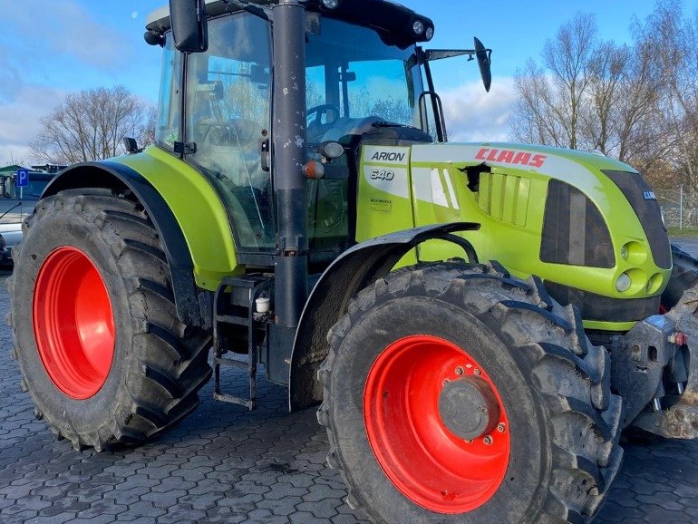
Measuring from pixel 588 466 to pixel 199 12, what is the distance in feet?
8.51

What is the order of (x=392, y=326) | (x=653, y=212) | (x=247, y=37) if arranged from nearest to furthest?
1. (x=392, y=326)
2. (x=653, y=212)
3. (x=247, y=37)

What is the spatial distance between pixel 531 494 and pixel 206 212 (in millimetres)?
2495

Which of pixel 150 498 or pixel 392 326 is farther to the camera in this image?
pixel 150 498

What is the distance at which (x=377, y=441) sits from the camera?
3157mm

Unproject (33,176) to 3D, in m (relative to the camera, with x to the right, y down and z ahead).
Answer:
(-10.05, -2.74, 22.77)

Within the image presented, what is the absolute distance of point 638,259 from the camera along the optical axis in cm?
332

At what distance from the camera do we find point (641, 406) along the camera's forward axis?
3052 millimetres

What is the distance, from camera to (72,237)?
4300 mm

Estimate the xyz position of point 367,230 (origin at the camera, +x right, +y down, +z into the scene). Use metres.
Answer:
(0.11, -0.18, 4.12)

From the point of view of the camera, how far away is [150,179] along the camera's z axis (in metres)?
4.29

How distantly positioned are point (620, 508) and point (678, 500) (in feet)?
1.14

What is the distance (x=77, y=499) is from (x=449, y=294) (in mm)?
2303

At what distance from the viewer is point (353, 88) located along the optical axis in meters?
4.38

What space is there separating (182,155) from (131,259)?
33.2 inches

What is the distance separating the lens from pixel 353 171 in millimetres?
4141

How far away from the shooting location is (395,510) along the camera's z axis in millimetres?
2993

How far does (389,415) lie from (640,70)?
31500 mm

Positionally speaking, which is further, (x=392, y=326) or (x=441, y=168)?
(x=441, y=168)

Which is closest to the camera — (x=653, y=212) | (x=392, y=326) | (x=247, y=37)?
(x=392, y=326)

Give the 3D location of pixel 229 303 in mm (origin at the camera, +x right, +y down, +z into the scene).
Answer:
(-704, 243, 4222)

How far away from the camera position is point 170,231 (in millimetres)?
4048

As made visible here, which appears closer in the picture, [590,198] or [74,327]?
[590,198]
